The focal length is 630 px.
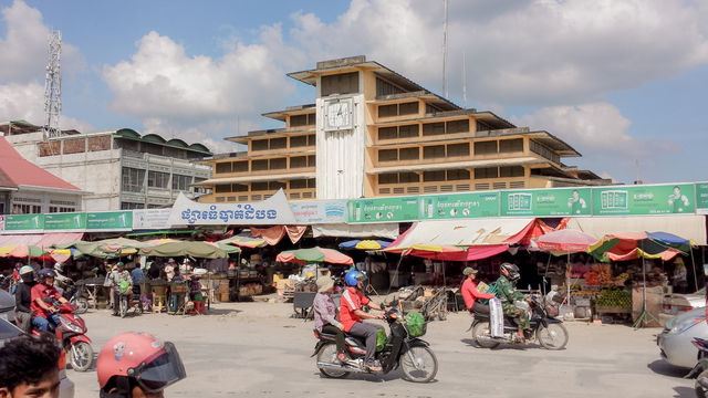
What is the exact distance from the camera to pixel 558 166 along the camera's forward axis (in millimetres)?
38188

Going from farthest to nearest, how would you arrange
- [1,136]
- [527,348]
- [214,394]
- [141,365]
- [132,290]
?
[1,136]
[132,290]
[527,348]
[214,394]
[141,365]

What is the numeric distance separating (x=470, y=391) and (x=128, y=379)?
637cm

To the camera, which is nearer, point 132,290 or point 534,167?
point 132,290

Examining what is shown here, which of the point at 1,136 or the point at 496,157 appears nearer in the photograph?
the point at 496,157

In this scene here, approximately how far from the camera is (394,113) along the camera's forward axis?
39219 millimetres

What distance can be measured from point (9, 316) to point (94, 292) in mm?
12310

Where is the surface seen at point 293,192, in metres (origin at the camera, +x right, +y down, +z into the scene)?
(-4.04, -0.41, 42.44)

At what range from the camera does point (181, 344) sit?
13500mm

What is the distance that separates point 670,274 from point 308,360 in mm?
17254

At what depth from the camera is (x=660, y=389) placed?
8867mm

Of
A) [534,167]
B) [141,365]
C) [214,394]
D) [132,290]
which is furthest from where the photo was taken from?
[534,167]

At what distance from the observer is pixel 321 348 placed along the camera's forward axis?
9.55 meters

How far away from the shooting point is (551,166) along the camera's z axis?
3544cm

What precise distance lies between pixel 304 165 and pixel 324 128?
3.07 metres

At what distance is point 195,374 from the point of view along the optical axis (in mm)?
9961

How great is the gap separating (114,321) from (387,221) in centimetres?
1311

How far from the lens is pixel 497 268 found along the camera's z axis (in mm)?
26547

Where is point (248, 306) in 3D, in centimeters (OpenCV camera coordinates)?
(-399, 408, 2392)

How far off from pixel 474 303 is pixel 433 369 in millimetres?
3657

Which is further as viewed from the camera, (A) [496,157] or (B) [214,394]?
(A) [496,157]

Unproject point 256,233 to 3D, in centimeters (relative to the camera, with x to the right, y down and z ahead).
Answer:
(-480, 171, 3105)

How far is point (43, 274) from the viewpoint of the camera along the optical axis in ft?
35.4
